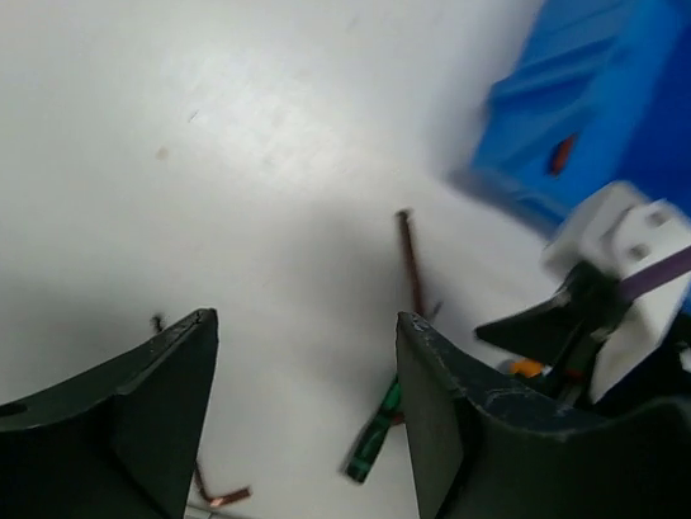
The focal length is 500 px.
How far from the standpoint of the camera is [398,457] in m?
0.389

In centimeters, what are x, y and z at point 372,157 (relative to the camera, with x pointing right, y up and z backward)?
(1.8, 7.1, -34.9)

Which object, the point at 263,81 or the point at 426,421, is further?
the point at 263,81

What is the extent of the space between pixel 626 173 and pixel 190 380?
408 millimetres

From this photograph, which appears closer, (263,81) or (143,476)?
(143,476)

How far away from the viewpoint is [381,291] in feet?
1.197

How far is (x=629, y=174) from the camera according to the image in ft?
1.346

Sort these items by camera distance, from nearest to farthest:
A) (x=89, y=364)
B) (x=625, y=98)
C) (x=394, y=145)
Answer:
(x=89, y=364) → (x=394, y=145) → (x=625, y=98)

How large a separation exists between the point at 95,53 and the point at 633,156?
1.323 feet

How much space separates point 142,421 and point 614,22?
1.042 ft

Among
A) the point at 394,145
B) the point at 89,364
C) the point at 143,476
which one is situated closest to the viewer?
the point at 143,476

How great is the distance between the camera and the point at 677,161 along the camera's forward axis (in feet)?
1.241

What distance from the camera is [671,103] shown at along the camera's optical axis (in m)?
0.407

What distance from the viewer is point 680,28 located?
42.8cm

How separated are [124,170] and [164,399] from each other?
9.25 inches

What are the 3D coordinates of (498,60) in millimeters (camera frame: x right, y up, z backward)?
(113, 147, -373)

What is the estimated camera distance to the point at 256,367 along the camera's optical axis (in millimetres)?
341

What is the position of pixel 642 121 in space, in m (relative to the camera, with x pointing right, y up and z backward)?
(0.246, 0.115, -0.423)

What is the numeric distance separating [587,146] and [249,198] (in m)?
0.278

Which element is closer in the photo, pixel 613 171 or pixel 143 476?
pixel 143 476

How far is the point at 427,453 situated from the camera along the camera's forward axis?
4.08 inches

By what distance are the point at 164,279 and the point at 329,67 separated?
17.6 cm

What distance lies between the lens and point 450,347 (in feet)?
0.372
